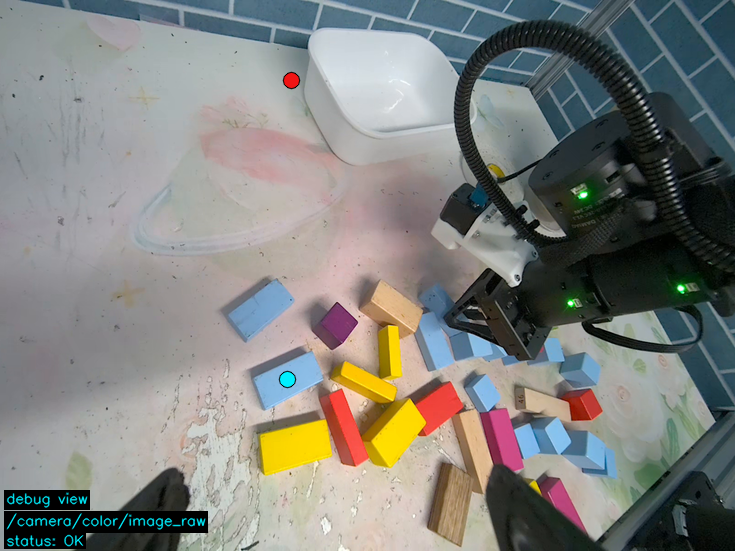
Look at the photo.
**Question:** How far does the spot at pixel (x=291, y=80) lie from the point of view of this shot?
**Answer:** Roughly 44.3 cm from the viewpoint.

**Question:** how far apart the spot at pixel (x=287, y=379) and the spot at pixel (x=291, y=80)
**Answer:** About 38.8 cm, straight-line.

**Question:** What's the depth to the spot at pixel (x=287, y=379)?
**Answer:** That's 27.1 cm.

